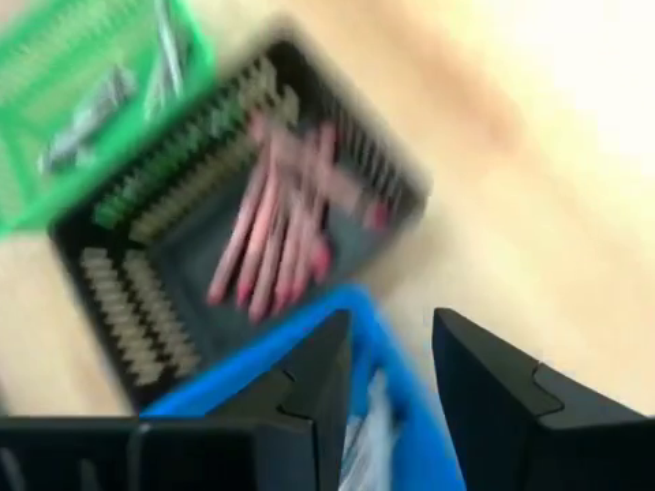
The fingertips will meet the green tray near (7, 101) after a gripper-frame move of 22.6 centimeters left, 4.5 centimeters up and 19.0 centimeters forward.
The approach depth from the fingertips to the black tray near (141, 239) is about 14.0 centimeters.
With respect to the gripper tips, the lateral displacement of the black tray near (141, 239) is 13.2 centimeters left.
